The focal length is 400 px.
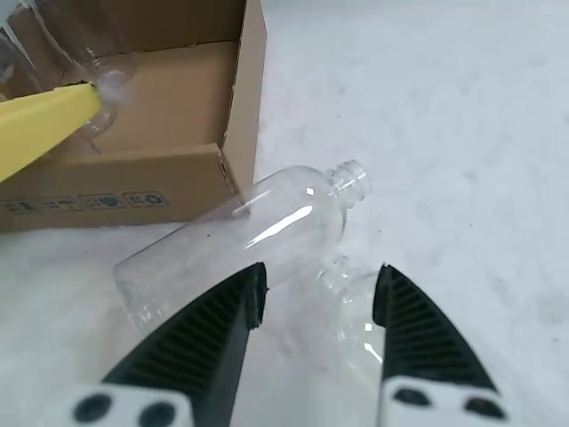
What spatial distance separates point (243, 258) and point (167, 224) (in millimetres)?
49

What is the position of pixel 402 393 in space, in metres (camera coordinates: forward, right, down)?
(0.078, 0.023, 0.035)

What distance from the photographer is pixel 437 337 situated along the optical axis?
0.310 feet

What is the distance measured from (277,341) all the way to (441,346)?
0.094 meters

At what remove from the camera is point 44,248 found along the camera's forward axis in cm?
22.3

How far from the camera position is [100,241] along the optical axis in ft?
0.717

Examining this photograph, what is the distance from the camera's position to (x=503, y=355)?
156mm

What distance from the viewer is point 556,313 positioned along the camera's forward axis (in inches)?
6.31

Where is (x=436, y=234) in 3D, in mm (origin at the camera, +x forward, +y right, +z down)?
(186, 72, 12)

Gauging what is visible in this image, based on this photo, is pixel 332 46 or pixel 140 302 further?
pixel 332 46

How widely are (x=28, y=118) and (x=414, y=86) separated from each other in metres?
0.197

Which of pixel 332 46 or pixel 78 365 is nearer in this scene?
pixel 78 365

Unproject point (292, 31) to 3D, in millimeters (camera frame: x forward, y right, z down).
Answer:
(285, 9, -125)

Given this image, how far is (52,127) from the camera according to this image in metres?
0.168

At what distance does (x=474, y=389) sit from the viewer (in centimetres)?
7.8

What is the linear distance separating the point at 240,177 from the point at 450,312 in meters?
0.109

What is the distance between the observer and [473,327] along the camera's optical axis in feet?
0.534

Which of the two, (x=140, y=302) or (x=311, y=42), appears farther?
(x=311, y=42)

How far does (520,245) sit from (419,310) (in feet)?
0.328

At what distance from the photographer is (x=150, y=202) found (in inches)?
7.78

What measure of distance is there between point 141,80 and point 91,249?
12.8 centimetres
